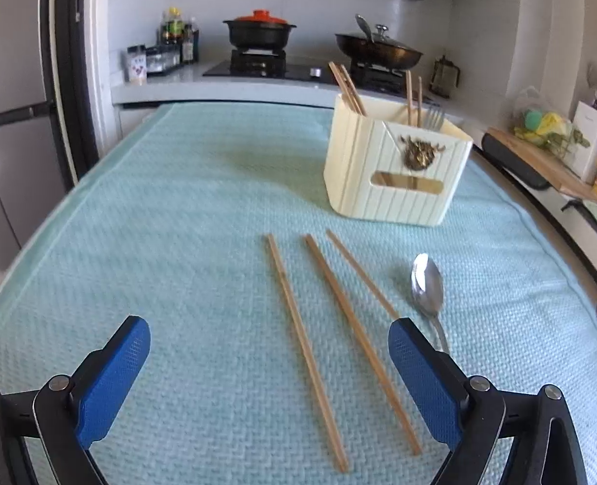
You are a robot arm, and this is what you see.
How far off is point <325, 430> from whoever took this picture?
=> 16.6 cm
Could you work out the distance between point <221, 254> and point <353, 12>?
=> 125.0 cm
Distance from camera: which is greater, point <363, 129> or point <154, 322>?
=> point <363, 129>
How far off is point <70, 161> from whoever took this picture?
=> 66.8 cm
Taking point <441, 373> as the reference, how far behind it is point <353, 12> in depth?
=> 90.5 cm
depth from camera for point <221, 254>
=> 28.0 cm
How far is it from point <441, 373> over to point <363, 129>?
=> 26.1 cm
